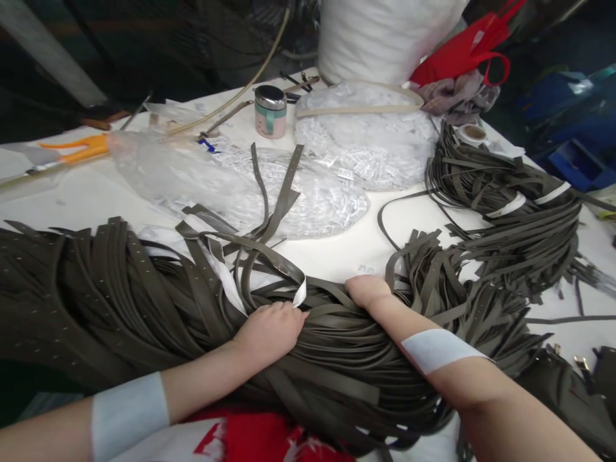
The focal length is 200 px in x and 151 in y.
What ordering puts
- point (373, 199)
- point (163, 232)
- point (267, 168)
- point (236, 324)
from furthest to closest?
point (373, 199), point (267, 168), point (163, 232), point (236, 324)

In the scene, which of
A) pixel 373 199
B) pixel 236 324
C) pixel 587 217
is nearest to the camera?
pixel 236 324

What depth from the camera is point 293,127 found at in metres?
0.651

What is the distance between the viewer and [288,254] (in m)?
0.541

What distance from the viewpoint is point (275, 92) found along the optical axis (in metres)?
0.516

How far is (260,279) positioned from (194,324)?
0.171 m

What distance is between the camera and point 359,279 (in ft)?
1.425

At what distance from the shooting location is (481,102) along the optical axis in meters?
0.678

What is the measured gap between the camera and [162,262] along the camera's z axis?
444mm

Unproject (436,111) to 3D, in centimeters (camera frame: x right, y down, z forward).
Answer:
(40.7, -50.0, 58.2)

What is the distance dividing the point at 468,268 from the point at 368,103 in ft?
2.540

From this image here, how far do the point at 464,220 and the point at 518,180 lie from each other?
0.733 feet

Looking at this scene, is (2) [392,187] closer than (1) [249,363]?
No

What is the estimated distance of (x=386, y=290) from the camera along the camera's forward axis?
1.311 feet

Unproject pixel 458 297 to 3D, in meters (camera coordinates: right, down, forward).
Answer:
(0.358, 0.211, 0.434)

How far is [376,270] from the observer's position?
56.4 centimetres

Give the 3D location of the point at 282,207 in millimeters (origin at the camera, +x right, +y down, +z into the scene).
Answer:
(-58, -75, 500)

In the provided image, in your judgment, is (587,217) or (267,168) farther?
(587,217)

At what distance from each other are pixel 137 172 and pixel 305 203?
35.6 cm

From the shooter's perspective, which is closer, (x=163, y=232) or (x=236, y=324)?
(x=236, y=324)

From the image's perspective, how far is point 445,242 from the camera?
2.100 feet

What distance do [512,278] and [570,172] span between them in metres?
1.915

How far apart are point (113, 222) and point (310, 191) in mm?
425
